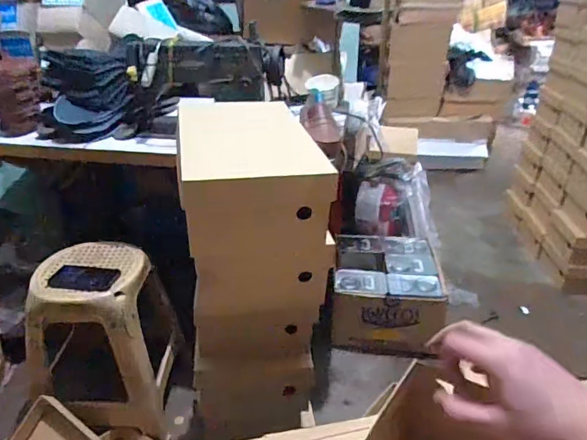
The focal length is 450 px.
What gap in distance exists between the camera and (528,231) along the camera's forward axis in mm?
1879

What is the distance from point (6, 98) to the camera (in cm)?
116.3

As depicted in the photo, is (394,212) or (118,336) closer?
(118,336)

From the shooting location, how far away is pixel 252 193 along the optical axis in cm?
61.9

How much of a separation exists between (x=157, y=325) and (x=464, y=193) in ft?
6.077

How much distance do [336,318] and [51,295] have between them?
0.818 meters

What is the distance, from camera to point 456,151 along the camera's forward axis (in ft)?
8.224

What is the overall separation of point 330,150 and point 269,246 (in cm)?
46.7

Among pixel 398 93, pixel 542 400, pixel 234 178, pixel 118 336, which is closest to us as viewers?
pixel 542 400

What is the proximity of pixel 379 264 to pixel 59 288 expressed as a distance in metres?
0.996

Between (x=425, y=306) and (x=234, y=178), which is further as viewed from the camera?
(x=425, y=306)

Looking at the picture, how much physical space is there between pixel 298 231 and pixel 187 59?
652 mm

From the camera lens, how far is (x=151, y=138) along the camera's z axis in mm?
1165

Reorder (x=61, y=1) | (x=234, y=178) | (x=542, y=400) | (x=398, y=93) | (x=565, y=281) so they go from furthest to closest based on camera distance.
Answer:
(x=398, y=93) > (x=565, y=281) > (x=61, y=1) > (x=234, y=178) > (x=542, y=400)

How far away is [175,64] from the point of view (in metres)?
1.085

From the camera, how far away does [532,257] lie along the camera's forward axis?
1.870 metres

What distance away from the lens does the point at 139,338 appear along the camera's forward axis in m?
1.068

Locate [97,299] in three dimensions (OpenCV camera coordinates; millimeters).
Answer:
(-449, 182, 1003)

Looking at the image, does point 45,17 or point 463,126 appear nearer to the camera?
point 45,17

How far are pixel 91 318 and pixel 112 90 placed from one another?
1.933ft

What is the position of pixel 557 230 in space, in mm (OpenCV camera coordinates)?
(943, 37, 1712)

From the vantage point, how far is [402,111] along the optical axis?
8.266 ft

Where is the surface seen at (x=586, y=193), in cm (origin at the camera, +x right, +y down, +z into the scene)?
(95.5, -8.5, 156.7)
